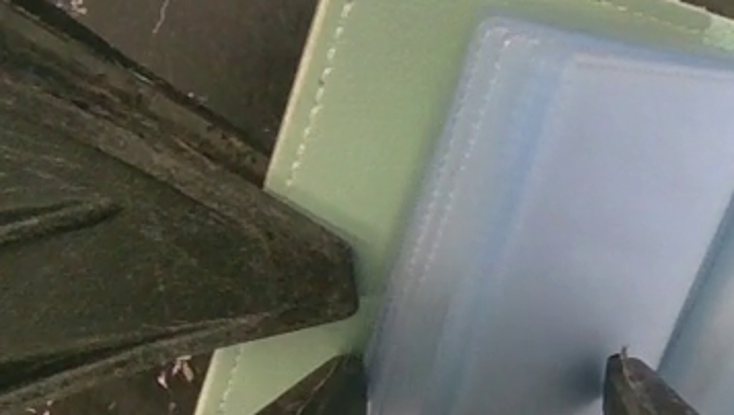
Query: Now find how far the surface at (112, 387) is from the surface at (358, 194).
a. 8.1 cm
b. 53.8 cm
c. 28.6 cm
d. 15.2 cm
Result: d
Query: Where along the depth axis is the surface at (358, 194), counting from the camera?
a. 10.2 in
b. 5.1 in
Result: b
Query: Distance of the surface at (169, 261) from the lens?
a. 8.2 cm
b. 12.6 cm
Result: b
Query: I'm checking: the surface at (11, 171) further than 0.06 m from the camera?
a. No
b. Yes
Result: b
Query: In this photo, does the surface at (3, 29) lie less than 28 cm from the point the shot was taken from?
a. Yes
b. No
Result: a
